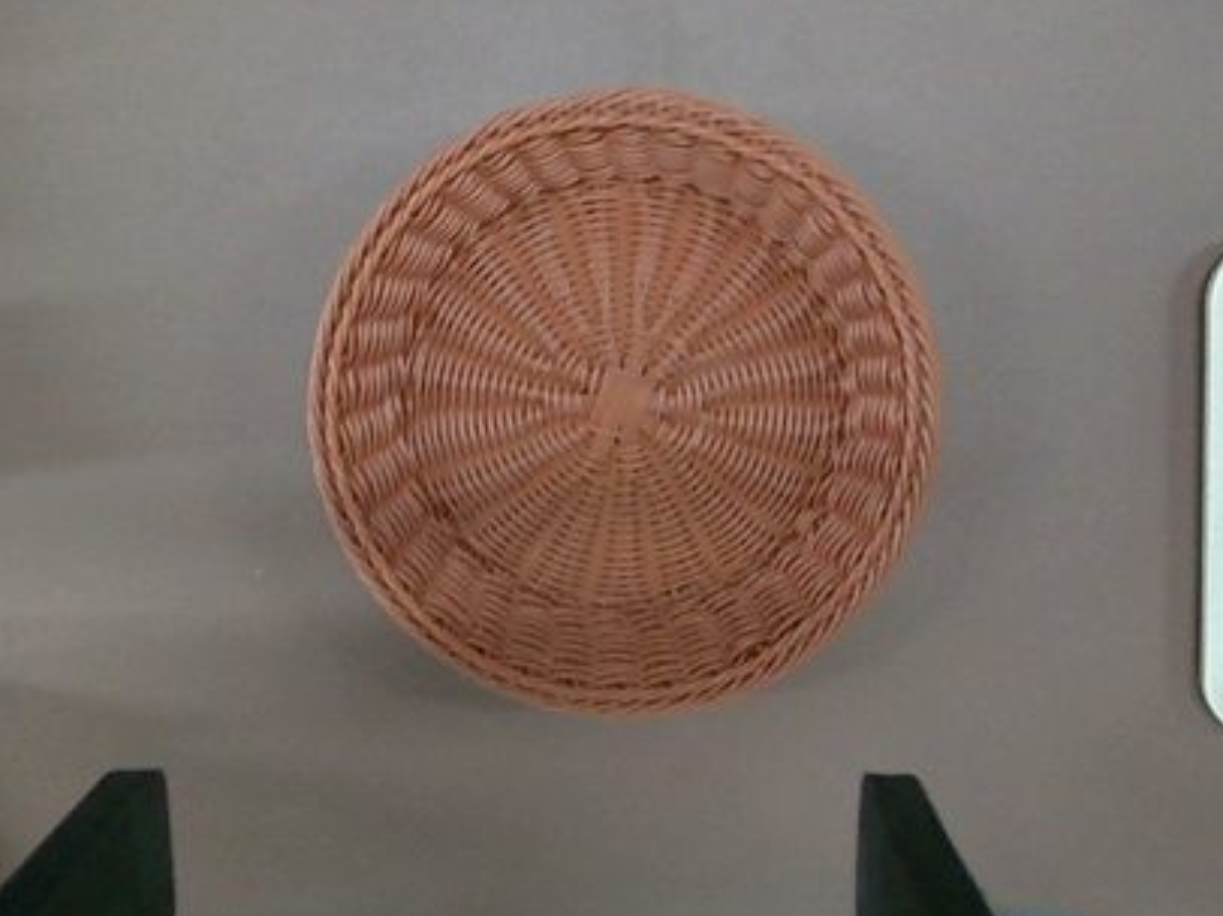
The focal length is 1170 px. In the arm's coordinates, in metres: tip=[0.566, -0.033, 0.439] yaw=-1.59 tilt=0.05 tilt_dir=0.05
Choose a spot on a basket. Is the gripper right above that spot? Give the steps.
Basket: pixel (622, 402)
Spot straight below the gripper: (585, 425)
Error right in the picture ≈ 0.019 m
Error up in the picture ≈ 0.011 m
Picture right, in the arm's axes = (cos(yaw), sin(yaw)) = (cos(-1.59), sin(-1.59)) = (-0.019, -1.000)
Picture up, in the arm's axes = (-sin(yaw), cos(yaw)) = (1.000, -0.019)
Move = error right · picture right + error up · picture up = 0.019 · (-0.019, -1.000) + 0.011 · (1.000, -0.019) = (0.011, -0.019) m
Goal = tip + move = (0.566, -0.033) + (0.011, -0.019) = (0.577, -0.052) m
Distance to move = √(0.011² + (-0.019)²) = 0.022 m
Lined up (within 0.02 m)? 0.022 ≥ 0.02, so no
